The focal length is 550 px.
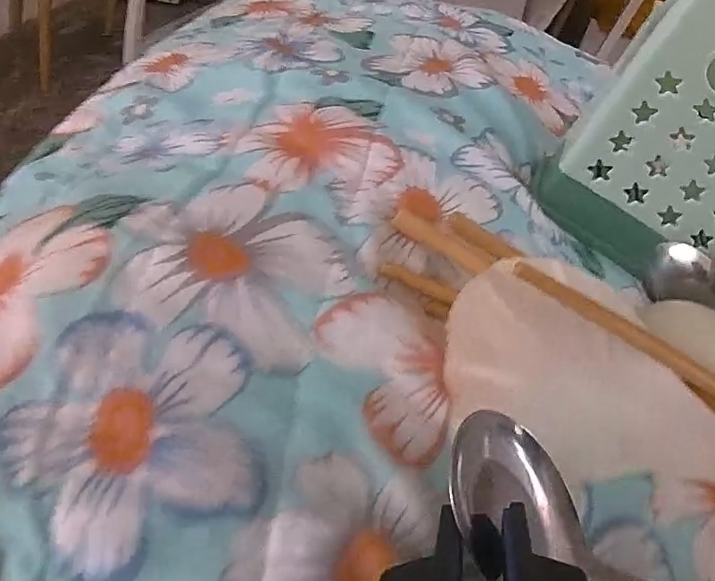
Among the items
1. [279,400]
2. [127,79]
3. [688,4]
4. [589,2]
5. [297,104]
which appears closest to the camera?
[279,400]

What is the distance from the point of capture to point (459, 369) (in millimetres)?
143

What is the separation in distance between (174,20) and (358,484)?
1.63 meters

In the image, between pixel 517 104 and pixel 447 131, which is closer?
pixel 447 131

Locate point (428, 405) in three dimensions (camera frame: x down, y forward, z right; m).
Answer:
(0.031, 0.144, 0.019)

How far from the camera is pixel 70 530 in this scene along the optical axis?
100mm

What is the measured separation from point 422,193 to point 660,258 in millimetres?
112

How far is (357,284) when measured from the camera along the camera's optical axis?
16.3 centimetres

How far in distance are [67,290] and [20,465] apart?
0.156ft

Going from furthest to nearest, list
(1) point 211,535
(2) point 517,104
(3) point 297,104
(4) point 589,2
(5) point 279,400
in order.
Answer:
(4) point 589,2 → (2) point 517,104 → (3) point 297,104 → (5) point 279,400 → (1) point 211,535

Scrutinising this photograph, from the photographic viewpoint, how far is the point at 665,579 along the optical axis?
4.75 inches

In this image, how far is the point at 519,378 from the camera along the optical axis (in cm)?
13.7

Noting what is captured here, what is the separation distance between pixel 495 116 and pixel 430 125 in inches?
1.74

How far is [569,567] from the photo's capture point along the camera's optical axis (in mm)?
80

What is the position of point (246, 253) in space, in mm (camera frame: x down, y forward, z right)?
(-11, 157, -32)

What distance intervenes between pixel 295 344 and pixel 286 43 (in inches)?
7.77

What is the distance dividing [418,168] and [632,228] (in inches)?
3.90

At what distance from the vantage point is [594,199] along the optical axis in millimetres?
219

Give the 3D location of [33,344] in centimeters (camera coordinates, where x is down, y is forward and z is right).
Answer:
(0.9, 12.3, -8.5)

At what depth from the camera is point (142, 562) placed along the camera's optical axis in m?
0.10

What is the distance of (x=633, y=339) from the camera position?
0.15 m

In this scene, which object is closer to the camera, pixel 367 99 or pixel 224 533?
pixel 224 533

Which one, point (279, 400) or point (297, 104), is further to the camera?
point (297, 104)
